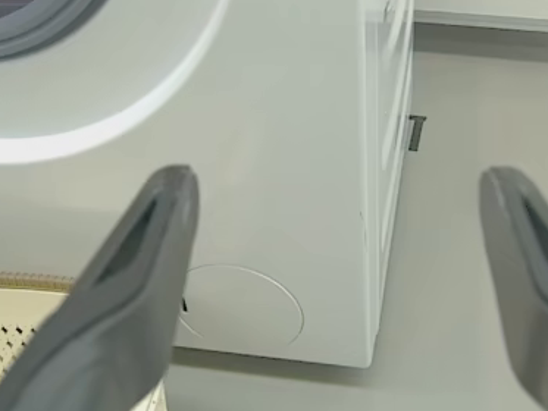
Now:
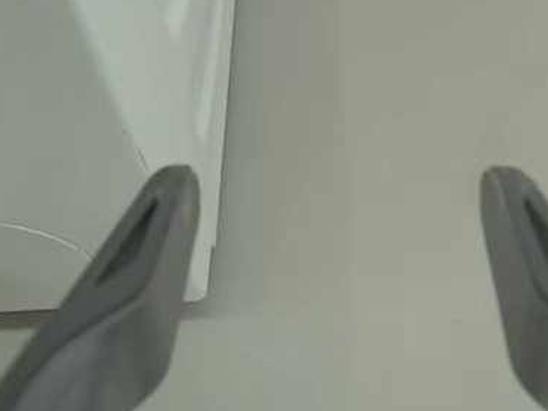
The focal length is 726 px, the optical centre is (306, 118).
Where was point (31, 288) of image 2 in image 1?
[256, 335]
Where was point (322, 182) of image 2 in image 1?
[463, 302]
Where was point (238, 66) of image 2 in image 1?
[402, 207]
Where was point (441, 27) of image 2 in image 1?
out of view
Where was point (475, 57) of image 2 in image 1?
out of view
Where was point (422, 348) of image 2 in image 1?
out of view
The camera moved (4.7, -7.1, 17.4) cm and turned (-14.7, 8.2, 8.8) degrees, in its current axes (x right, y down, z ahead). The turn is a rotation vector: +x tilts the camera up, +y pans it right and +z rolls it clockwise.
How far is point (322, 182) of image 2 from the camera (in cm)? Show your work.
Match in image 1: (463, 302)
Lens distortion: small
With the camera's turn undone = (463, 302) rotated by (14.7, -8.2, -8.8) degrees = (365, 94)
Shift in y = 94 - 182 = -88 px
Pixels from centre = 94 - 118 = -24 px
Depth = (focal length * move down - pixels from centre * move ahead) / shift = (726 * (-7.1) - (-24) * 17.4) / (-88) = (-5154.6 - (-417.6)) / (-88) = -4737 / (-88) = 53.8 cm
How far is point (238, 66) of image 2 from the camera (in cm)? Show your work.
Match in image 1: (402, 207)
Lens distortion: small
With the camera's turn undone = (402, 207) rotated by (14.7, -8.2, -8.8) degrees = (296, 12)
Shift in x = 296 - 238 = 58 px
Pixels from centre = 296 - 306 = -10 px
Depth = (focal length * move right - pixels from centre * move ahead) / shift = (726 * 4.7 - (-10) * 17.4) / 58 = (3412.2 - (-174)) / 58 = 3586.2 / 58 = 61.8 cm
